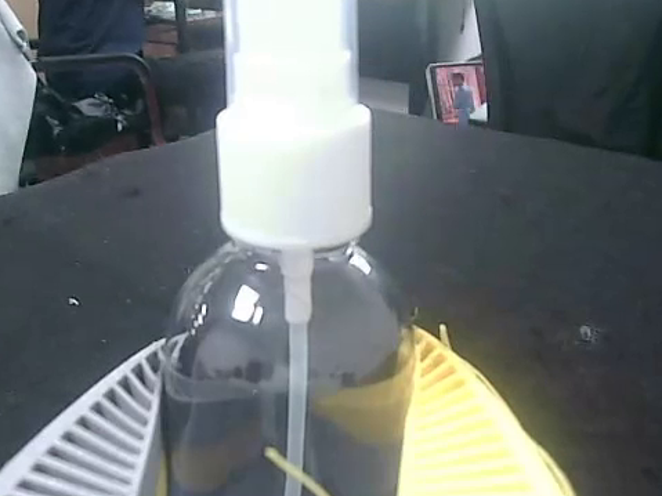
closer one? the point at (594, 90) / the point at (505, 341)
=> point at (505, 341)
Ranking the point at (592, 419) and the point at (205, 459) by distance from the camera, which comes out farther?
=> point at (592, 419)
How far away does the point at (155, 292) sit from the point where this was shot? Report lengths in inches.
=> 11
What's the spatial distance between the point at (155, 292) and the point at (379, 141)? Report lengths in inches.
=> 9
